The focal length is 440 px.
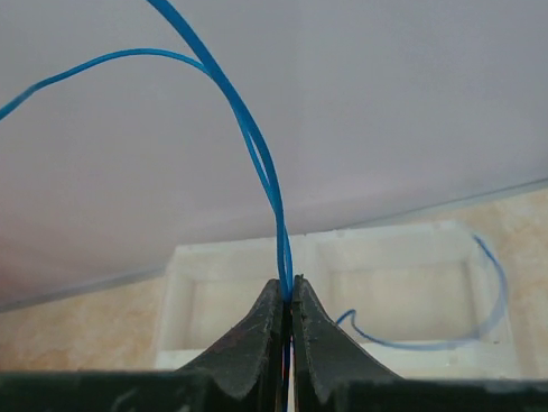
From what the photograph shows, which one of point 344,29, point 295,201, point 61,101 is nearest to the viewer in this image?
point 344,29

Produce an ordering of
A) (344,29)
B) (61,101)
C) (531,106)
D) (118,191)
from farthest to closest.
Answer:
(118,191)
(531,106)
(61,101)
(344,29)

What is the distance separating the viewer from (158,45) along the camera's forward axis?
31.5 cm

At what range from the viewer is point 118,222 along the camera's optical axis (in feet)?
1.601

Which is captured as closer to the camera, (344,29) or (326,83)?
(344,29)

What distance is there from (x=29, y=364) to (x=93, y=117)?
1.173ft

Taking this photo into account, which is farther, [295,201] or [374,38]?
[295,201]

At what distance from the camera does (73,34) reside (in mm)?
304

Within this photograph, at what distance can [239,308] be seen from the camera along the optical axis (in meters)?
0.497

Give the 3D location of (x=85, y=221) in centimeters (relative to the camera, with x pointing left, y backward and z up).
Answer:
(20.2, -48.3, -1.7)

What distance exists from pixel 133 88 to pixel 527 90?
0.327 m

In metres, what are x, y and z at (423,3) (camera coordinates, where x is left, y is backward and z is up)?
(-0.103, -0.301, 0.139)

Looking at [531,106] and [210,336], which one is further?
[210,336]

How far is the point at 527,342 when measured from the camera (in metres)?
0.392

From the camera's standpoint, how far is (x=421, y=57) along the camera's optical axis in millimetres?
338

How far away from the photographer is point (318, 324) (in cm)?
10.1

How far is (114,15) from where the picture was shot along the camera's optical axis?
296mm

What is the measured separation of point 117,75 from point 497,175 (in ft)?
1.277

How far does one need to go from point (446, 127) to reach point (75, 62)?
0.312 metres

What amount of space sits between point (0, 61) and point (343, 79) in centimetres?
24.5

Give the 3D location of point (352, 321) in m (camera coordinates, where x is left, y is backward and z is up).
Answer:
(-0.082, -0.449, -0.121)

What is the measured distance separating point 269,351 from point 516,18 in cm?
33.3

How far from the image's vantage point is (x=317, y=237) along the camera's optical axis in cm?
42.8
